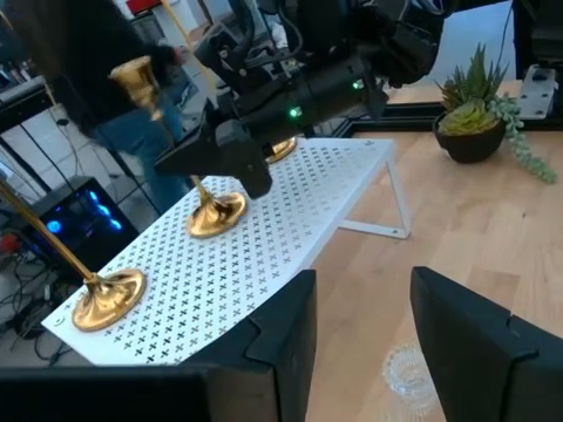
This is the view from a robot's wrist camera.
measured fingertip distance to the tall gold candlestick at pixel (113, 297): 0.289m
